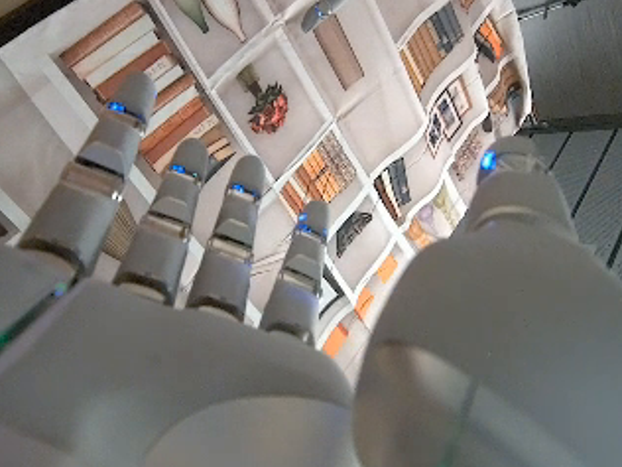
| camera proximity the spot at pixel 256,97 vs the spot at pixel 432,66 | The spot at pixel 256,97 |
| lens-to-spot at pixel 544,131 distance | 2.317 metres |
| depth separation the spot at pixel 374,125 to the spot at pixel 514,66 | 0.284 metres |
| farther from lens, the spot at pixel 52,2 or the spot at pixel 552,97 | The spot at pixel 552,97 |
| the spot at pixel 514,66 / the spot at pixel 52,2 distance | 1.113 metres |
